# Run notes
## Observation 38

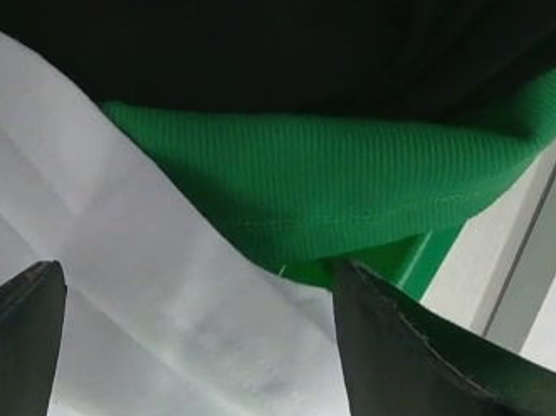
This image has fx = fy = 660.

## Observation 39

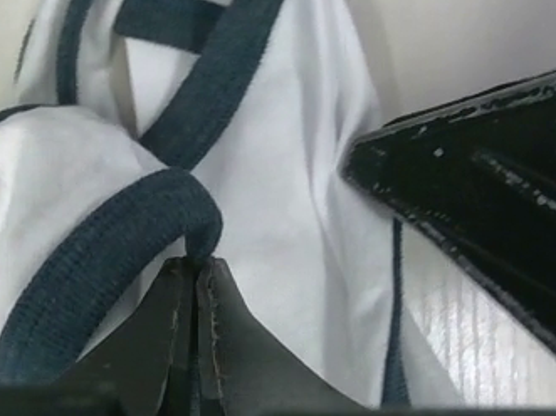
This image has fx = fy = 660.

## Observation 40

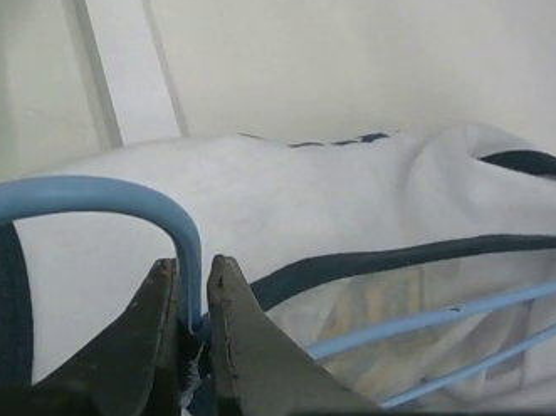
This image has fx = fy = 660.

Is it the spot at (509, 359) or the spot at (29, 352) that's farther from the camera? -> the spot at (509, 359)
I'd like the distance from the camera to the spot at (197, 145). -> roughly 29.8 cm
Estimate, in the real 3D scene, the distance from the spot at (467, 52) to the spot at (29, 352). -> roughly 29.9 cm
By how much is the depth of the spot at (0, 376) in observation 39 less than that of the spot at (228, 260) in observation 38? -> 2.6 cm
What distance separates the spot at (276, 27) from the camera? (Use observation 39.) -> roughly 16.3 cm
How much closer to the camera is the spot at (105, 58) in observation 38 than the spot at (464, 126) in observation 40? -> 18.3 cm
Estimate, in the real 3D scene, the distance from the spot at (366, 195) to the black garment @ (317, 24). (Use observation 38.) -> roughly 4.2 cm
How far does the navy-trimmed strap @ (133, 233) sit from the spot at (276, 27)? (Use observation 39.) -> roughly 6.5 cm
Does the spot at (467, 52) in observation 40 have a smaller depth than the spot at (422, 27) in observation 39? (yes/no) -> no
